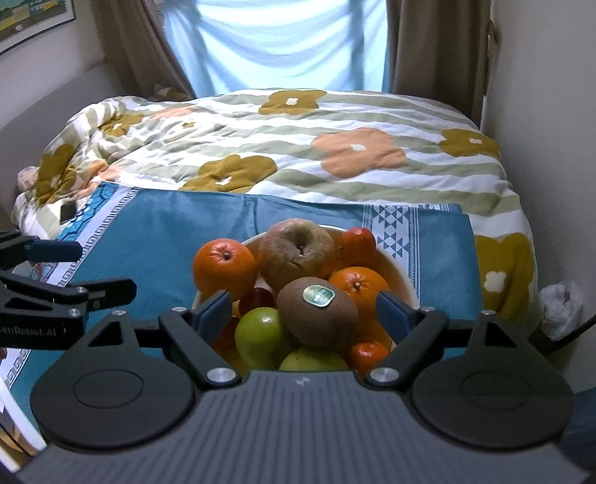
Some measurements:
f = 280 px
### Determine whether the kiwi is wider than 10 cm.
No.

### From the camera, how far is the kiwi?
18.0 cm.

### How far does the white bowl lie from the point of view of this shot?
24.1 cm.

